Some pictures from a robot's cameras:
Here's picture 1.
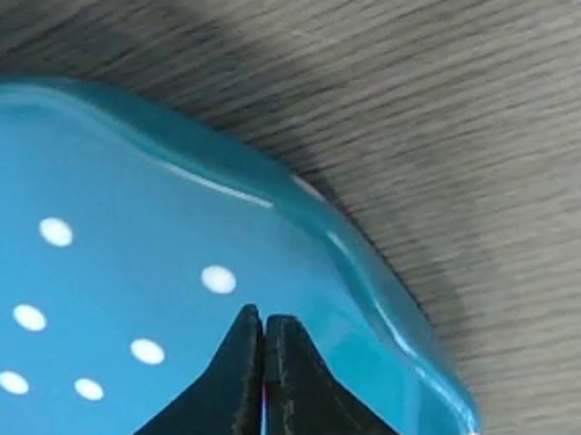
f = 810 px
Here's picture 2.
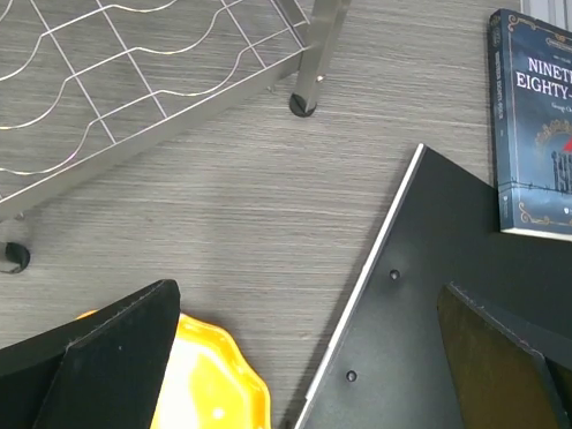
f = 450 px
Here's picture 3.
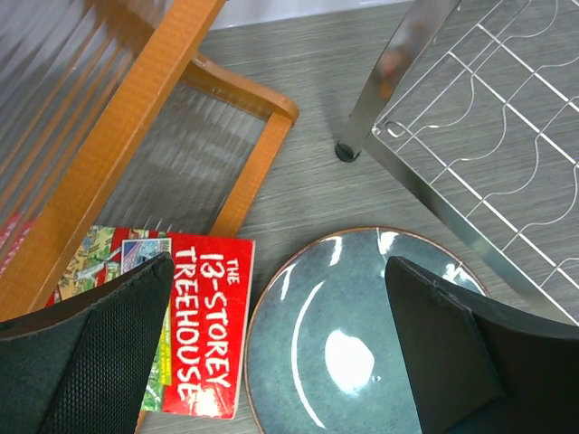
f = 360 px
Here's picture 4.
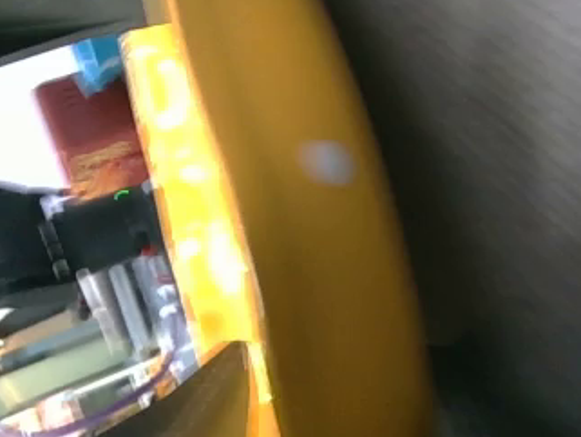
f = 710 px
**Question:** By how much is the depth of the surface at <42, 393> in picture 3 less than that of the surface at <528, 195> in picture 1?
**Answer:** 8.4 centimetres

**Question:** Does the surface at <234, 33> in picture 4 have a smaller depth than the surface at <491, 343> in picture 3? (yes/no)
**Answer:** no

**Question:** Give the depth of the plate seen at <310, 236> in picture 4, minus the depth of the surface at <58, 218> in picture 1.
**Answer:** -6.8 centimetres

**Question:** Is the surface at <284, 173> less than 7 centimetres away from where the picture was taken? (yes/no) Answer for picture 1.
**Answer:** no

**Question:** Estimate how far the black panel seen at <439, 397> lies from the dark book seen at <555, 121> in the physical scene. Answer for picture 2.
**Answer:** approx. 27.0 centimetres

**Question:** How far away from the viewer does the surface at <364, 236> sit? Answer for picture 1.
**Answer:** approx. 16.7 centimetres

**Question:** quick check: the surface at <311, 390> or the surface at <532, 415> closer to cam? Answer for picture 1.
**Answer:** the surface at <311, 390>

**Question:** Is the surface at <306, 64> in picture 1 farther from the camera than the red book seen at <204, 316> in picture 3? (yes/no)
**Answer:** no

